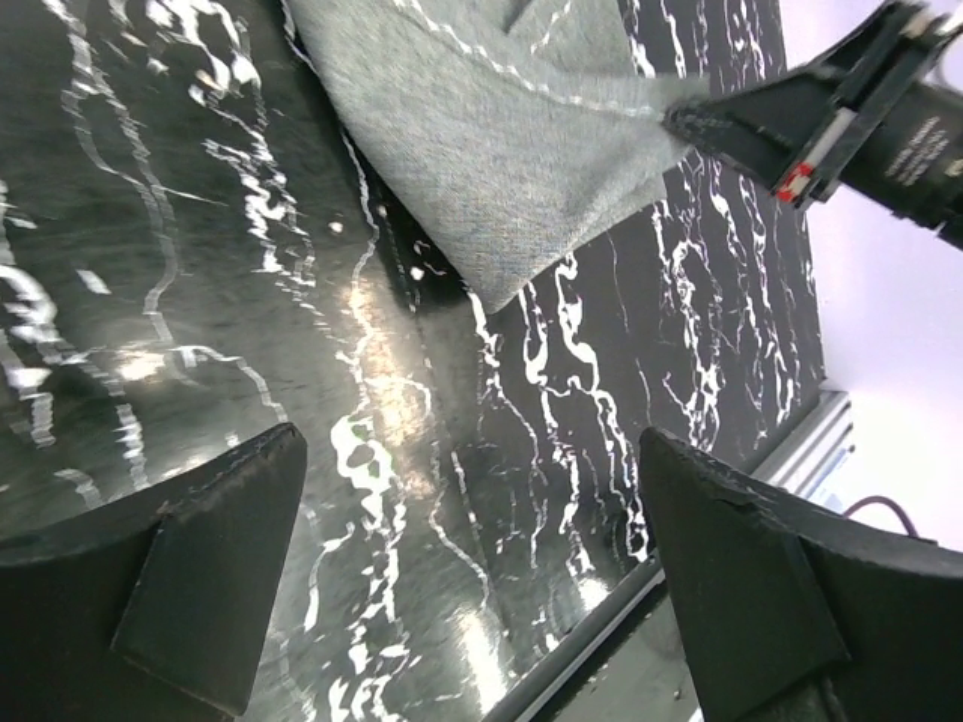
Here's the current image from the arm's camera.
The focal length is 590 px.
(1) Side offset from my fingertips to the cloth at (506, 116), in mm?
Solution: Right 12 mm.
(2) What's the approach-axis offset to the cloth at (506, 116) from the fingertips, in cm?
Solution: Approx. 22 cm.
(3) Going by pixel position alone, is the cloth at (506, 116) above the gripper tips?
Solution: Yes.
